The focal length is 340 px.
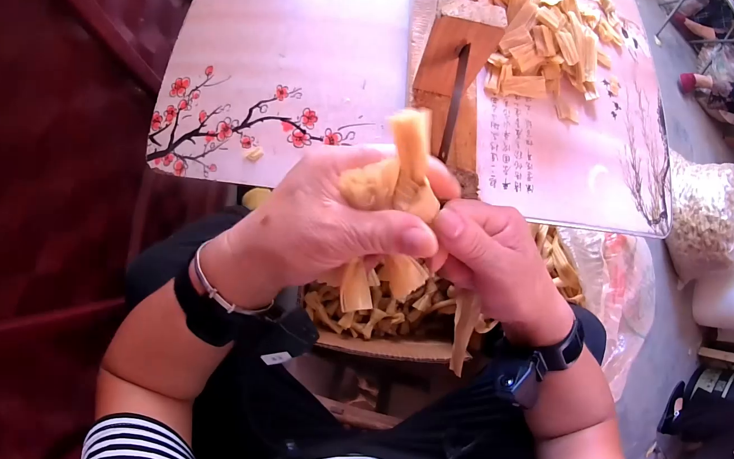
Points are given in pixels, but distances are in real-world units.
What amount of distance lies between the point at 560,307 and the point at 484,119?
7.00 inches

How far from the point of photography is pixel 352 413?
0.474m

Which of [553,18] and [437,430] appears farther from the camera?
[437,430]

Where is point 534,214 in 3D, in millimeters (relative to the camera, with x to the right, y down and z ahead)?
(156, -11, 293)

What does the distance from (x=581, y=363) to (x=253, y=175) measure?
0.338 m

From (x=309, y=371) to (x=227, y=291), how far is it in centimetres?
57.7

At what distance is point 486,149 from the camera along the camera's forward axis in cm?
29.1

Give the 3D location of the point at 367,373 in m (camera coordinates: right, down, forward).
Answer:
(0.002, 0.332, 0.742)

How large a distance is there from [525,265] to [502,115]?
16.3 centimetres

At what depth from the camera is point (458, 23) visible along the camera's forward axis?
167mm

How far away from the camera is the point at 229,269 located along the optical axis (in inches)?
7.73

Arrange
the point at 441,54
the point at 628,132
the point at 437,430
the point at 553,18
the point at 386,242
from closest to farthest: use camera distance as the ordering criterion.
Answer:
the point at 386,242 < the point at 441,54 < the point at 553,18 < the point at 628,132 < the point at 437,430

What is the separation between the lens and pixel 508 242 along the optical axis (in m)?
0.207

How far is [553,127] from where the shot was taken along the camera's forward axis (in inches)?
11.84

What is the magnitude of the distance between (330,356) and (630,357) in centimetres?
66.6

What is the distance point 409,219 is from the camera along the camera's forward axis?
0.548 ft

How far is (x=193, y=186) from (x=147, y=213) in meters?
0.202

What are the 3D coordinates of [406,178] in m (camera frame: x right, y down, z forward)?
(0.021, -0.027, 0.183)

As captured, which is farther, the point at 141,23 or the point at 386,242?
the point at 141,23

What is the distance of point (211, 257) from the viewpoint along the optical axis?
0.669ft

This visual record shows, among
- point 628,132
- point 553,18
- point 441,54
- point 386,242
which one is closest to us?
point 386,242

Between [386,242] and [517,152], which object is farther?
[517,152]

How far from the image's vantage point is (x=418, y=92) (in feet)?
0.861
